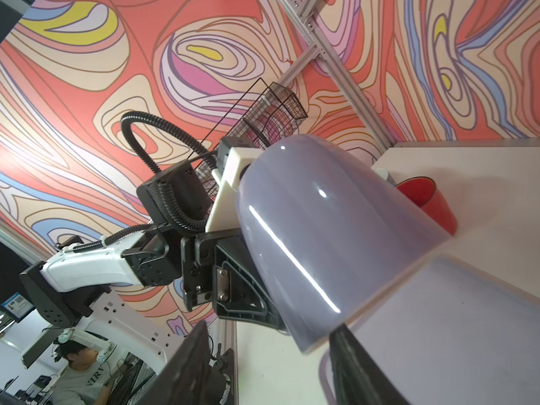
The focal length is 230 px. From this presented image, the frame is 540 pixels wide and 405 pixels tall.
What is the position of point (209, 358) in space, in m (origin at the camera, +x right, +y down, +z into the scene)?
(-0.025, 0.061, 0.094)

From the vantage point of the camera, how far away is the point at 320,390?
14.37 inches

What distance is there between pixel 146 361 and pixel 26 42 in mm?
800

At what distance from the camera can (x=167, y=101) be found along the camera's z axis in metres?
0.66

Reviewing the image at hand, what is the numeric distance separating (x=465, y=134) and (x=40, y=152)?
111.1 centimetres

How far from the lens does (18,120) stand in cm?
60.4

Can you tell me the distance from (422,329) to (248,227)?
0.34 m

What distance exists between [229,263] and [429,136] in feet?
2.21

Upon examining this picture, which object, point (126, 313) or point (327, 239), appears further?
point (126, 313)

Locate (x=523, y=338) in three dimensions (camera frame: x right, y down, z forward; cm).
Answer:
(27.1, 13.5, 24.9)

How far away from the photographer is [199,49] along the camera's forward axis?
0.64 m

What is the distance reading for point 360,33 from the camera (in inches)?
22.38

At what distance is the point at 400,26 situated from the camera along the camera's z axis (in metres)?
0.48

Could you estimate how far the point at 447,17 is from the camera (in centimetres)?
40.2

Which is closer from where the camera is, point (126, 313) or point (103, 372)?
point (126, 313)

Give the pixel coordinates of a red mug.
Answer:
(427, 203)

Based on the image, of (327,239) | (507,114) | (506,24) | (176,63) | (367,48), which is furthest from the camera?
(176,63)

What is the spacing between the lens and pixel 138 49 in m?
0.62
